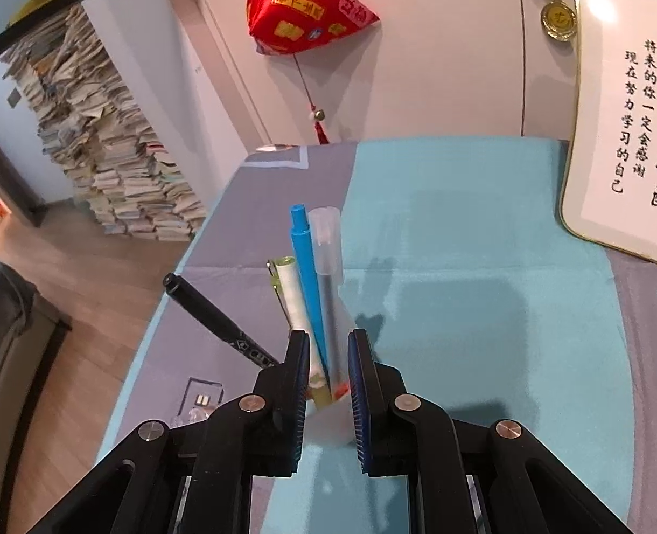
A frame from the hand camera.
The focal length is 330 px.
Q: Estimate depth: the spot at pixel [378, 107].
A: 0.549 m.
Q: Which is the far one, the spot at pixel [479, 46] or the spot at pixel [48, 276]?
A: The spot at pixel [48, 276].
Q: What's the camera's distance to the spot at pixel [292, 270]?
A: 0.154 m.
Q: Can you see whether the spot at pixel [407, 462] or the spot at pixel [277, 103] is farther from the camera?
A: The spot at pixel [277, 103].
